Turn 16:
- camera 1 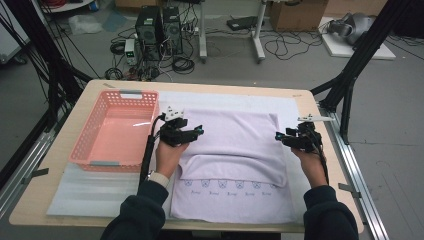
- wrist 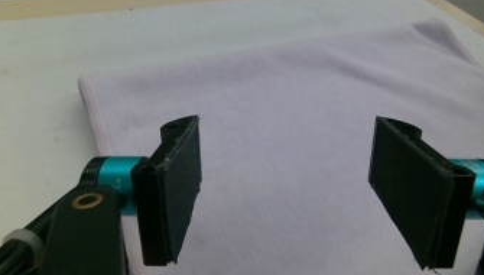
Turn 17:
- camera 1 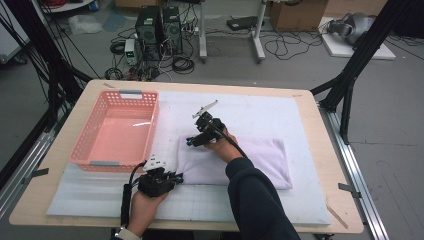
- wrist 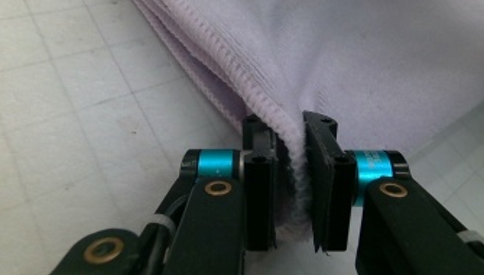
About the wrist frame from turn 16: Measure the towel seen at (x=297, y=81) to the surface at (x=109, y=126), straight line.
Around 14.7 cm.
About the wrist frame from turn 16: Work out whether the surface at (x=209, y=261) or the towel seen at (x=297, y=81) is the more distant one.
The towel seen at (x=297, y=81).
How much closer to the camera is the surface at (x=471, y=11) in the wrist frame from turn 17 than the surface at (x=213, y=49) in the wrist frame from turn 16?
7.1 cm.
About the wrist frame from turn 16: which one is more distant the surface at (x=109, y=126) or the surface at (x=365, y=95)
The surface at (x=365, y=95).
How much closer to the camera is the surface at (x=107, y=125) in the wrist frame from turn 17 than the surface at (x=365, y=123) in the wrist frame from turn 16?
13.0 cm.
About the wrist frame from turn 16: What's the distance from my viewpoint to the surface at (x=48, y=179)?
Around 17.0 cm.
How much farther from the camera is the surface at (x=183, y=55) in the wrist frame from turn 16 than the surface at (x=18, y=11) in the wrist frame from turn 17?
13.5 cm.
